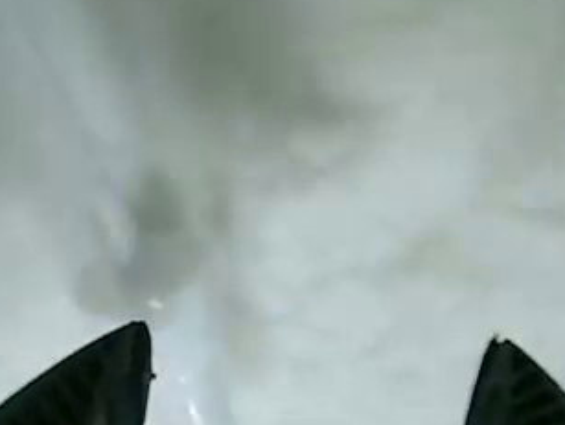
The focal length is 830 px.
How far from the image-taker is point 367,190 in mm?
153

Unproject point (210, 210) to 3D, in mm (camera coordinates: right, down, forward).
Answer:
(-13, 0, 150)

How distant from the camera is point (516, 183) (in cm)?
15.7

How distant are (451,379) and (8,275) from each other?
0.293ft

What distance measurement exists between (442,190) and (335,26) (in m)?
0.036

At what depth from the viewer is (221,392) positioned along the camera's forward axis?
0.533 feet

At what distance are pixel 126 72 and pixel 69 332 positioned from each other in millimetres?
51

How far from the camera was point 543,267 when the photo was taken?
0.163 m

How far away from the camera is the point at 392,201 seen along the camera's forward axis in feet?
0.505

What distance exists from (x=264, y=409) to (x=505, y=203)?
0.061 m

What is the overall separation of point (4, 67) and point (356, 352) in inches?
3.31

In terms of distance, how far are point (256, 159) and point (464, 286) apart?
48 millimetres

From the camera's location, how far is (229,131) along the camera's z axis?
146 mm

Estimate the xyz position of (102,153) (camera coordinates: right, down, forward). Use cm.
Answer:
(-3.2, -1.0, 14.4)

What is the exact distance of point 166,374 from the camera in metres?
0.160

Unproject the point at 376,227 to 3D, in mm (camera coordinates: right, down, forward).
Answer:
(17, 3, 155)

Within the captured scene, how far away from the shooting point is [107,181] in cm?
14.6

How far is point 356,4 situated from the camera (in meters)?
0.142
